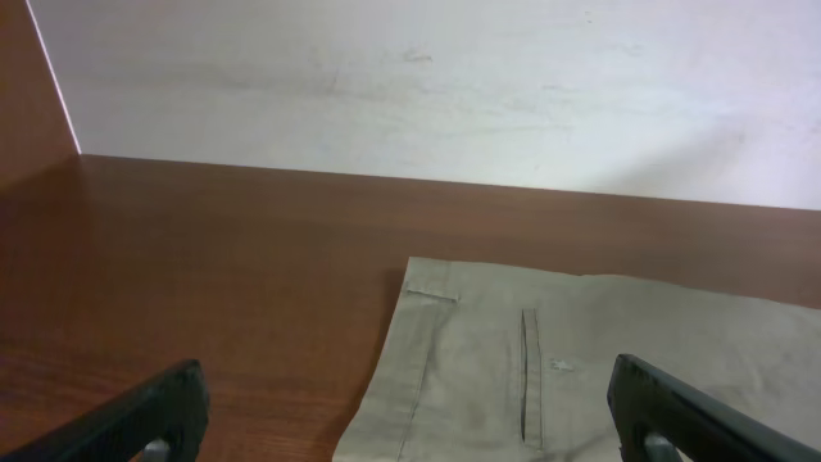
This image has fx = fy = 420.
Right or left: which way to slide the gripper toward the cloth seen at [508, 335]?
right

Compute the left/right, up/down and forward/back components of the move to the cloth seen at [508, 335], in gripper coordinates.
right by 0.080 meters / down by 0.158 meters / forward by 0.204 meters

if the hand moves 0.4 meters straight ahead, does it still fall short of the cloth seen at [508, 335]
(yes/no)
no

